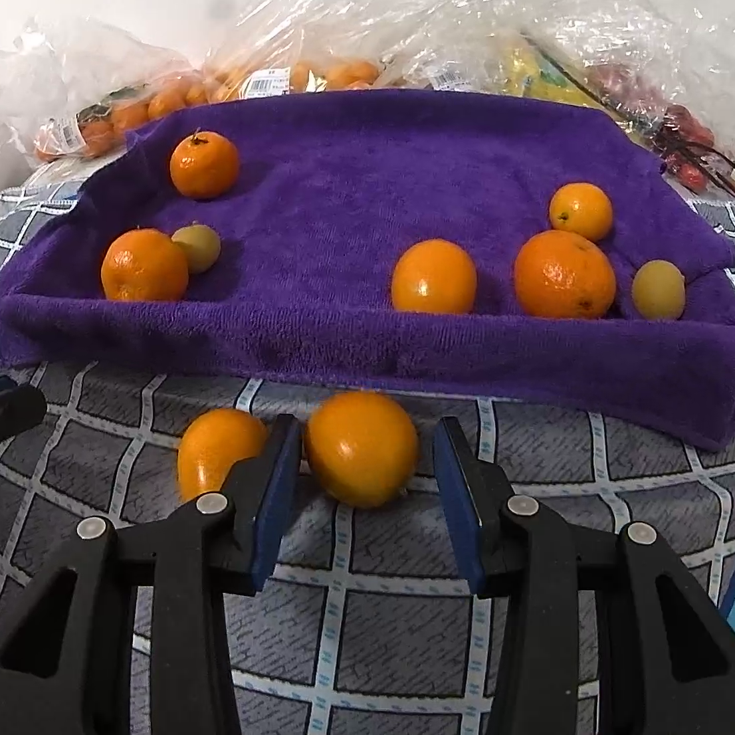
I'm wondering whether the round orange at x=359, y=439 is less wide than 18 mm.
No.
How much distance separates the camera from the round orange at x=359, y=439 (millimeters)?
107 mm.
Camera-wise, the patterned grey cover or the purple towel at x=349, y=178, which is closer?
The patterned grey cover.
